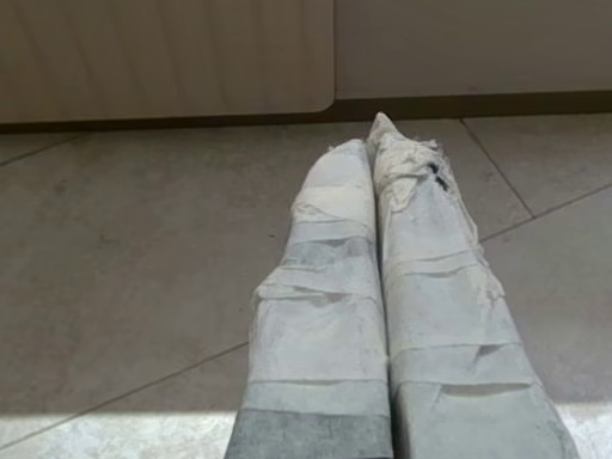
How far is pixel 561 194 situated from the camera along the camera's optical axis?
86.7 centimetres

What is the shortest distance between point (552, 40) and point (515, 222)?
0.202m

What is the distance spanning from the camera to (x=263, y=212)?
87.6 centimetres

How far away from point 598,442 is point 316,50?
47.5cm

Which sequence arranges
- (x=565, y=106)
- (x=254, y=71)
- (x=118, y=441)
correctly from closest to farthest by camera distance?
(x=118, y=441), (x=254, y=71), (x=565, y=106)

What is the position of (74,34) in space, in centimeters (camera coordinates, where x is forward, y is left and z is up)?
(77.6, 23.7, 20.0)

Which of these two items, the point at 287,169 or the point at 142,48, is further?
the point at 287,169

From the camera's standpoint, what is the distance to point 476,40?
0.809m

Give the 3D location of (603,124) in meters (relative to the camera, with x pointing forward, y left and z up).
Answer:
(0.916, -0.357, 0.126)

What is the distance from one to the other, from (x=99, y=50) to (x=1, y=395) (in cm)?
36.4

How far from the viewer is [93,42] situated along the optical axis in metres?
0.786

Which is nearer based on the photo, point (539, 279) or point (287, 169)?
point (539, 279)

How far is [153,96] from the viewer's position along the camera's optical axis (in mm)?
862

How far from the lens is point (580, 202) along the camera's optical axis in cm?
86.0

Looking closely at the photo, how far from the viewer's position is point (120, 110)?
890mm

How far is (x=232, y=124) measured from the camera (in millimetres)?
947

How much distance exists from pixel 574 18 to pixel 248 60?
34.3 centimetres

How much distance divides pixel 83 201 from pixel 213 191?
153mm

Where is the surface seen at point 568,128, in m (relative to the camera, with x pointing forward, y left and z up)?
(0.916, -0.315, 0.121)

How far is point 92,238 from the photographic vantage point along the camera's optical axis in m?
0.865

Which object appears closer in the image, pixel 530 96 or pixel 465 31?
pixel 465 31

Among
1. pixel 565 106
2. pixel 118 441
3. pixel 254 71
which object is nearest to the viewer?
pixel 118 441

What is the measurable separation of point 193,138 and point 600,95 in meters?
0.491
